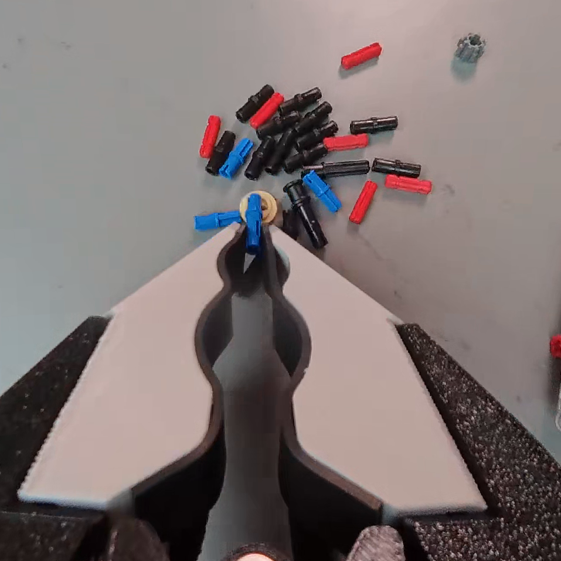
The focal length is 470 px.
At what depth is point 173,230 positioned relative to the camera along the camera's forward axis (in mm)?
162

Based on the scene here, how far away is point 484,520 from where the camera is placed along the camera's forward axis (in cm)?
6.4

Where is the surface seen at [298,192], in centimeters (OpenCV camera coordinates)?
(0.5, -3.0, 15.9)

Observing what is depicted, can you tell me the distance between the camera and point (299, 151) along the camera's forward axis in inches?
6.55

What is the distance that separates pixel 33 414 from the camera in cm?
7.4

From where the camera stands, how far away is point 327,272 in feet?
0.368

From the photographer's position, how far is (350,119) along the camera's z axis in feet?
0.570

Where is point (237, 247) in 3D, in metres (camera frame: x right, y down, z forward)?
(-0.012, -0.009, 0.125)

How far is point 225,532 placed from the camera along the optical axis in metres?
0.141

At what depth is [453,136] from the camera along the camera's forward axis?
174 millimetres

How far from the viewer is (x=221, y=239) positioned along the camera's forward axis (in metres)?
0.124

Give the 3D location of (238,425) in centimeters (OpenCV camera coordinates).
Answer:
(-1.4, 4.5, 14.8)
